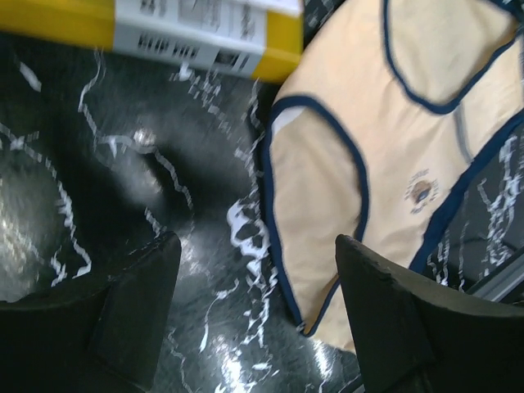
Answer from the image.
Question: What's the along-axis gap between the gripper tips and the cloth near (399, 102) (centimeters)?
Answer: Roughly 13 centimeters.

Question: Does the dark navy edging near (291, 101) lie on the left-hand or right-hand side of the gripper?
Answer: Right, no doubt.

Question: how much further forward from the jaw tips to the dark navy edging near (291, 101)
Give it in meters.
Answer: Something like 0.08 meters.

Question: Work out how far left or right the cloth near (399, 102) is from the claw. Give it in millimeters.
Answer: Approximately 103 millimeters to the right.

